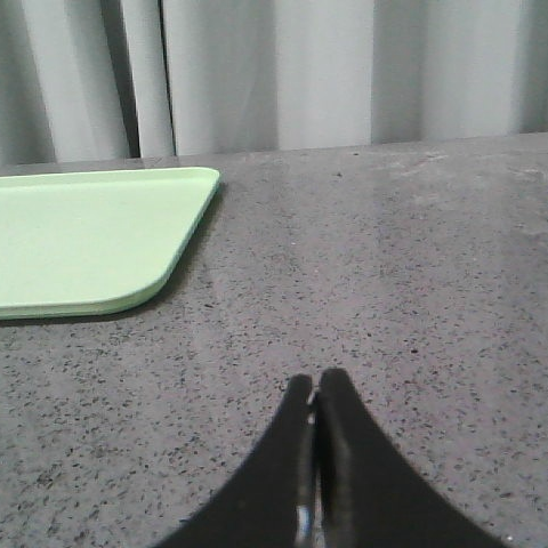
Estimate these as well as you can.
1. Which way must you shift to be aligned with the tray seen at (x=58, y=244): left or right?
Left
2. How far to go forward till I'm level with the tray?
Approximately 298 mm
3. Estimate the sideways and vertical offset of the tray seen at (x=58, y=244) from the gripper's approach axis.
195 mm to the left, 65 mm down
